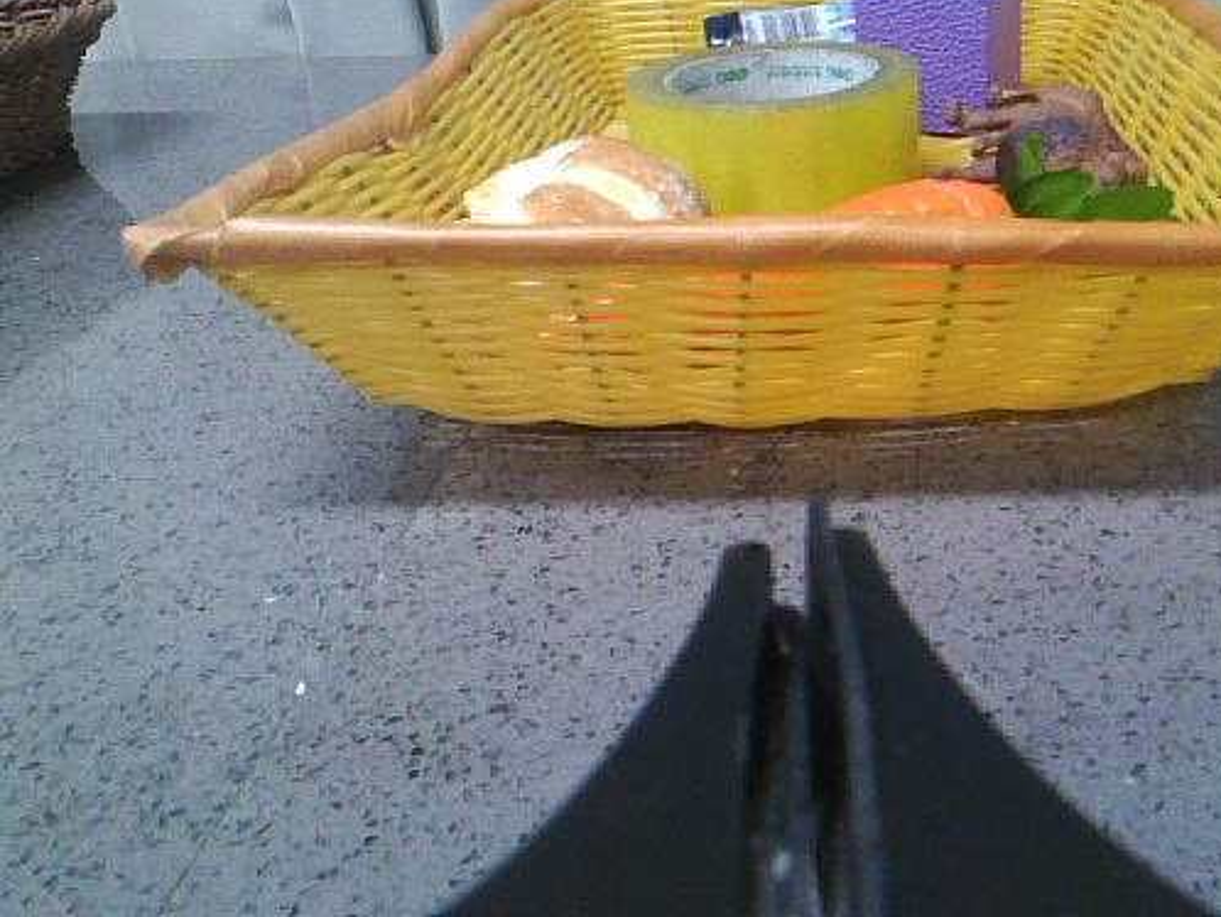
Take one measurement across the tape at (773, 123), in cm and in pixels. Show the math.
Actual span ~ 10.4 cm
Edge pixels: (630, 134), (919, 120)
Span in the image = sqrt((919 - 630)**2 + (134 - 120)**2) = 289 px
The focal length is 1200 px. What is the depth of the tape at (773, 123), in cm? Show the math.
Depth = focal length * actual span / span in the image = 1200 * 10.4 / 289 = 43.2 cm
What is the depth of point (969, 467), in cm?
30.4
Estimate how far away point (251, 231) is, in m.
0.257
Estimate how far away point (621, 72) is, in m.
0.602
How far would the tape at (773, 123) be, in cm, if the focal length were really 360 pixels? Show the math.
Depth = focal length * actual span / span in the image = 360 * 10.4 / 289 = 13.0 cm
